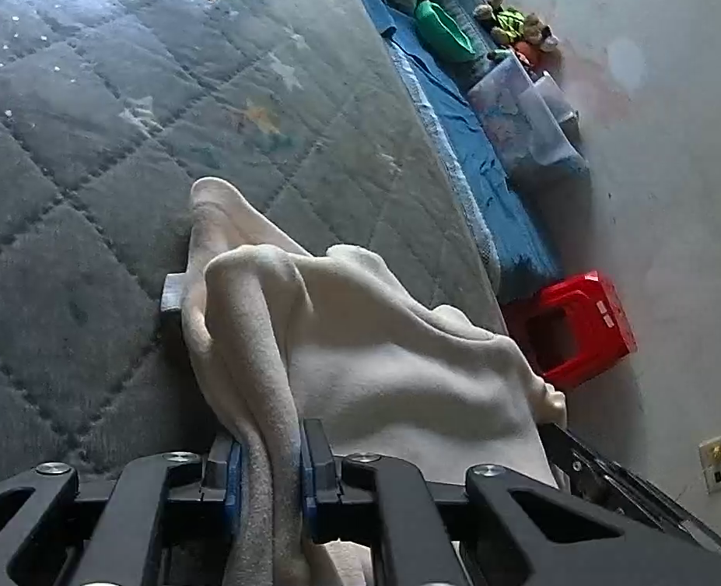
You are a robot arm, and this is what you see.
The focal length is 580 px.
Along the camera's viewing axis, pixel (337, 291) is 199 mm out.
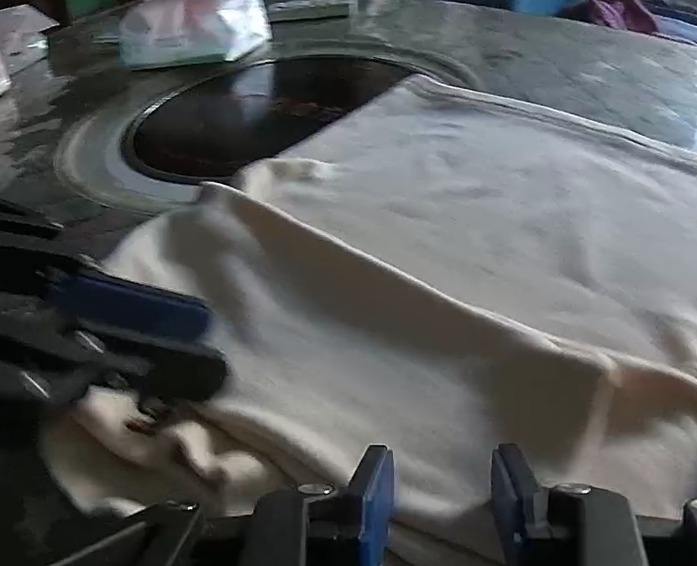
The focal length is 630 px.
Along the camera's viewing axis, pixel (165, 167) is 394 mm out.
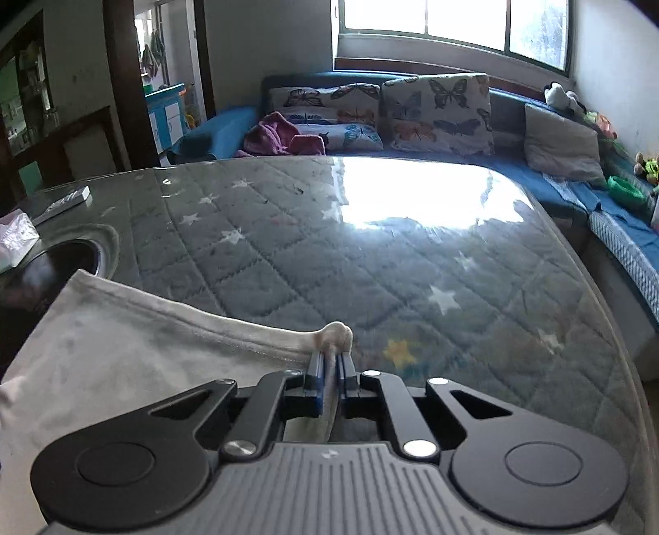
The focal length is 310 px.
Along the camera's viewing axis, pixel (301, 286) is 228 mm out.
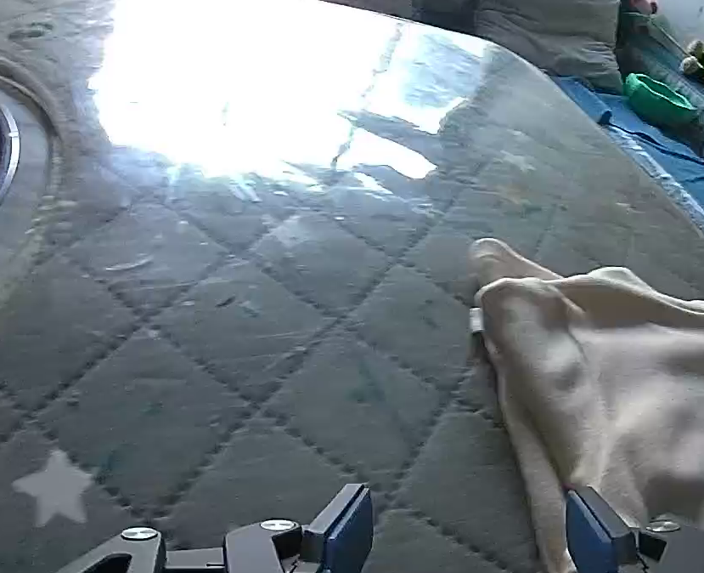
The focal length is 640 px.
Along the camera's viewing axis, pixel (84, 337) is 204 mm out.
